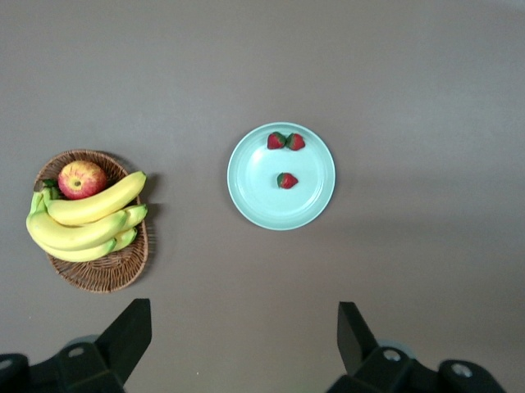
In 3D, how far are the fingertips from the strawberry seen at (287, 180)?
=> My estimate: 0.43 metres.
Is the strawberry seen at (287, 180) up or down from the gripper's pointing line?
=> It's up in the gripper's frame.
